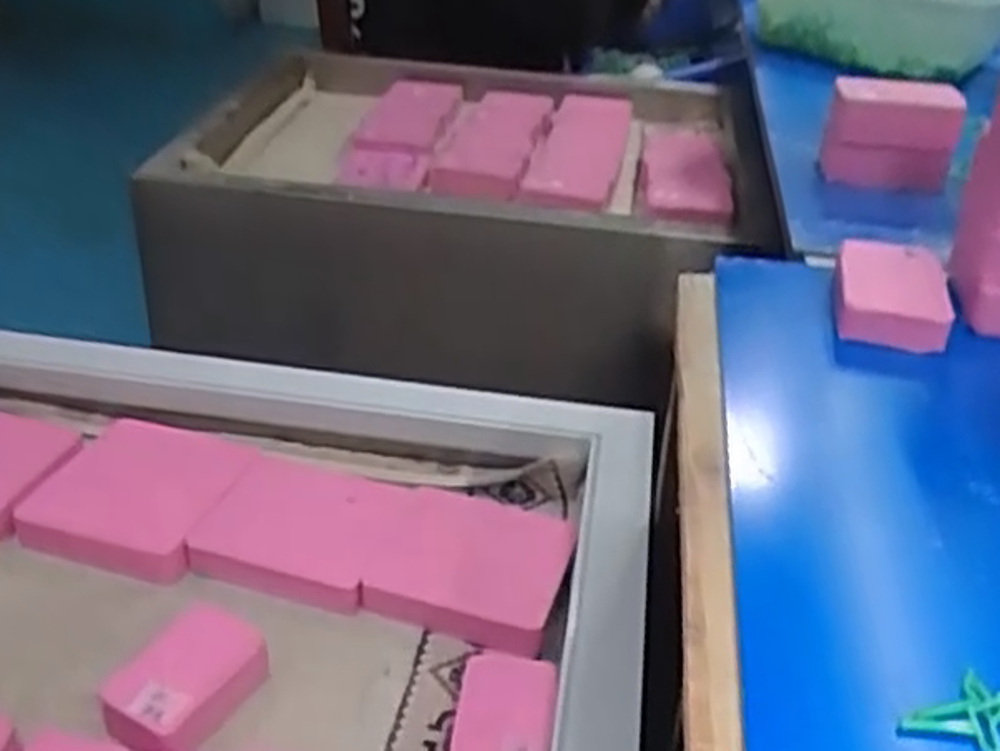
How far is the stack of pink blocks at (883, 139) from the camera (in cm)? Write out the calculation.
Edge pixels: (823, 130), (961, 130)
Physical size ~ 8.3 cm
Apparent size = 961 - 823 = 138 px
Focal length ~ 1060 px
Depth = focal length * physical size / apparent size = 1060 * 8.3 / 138 = 63.8 cm
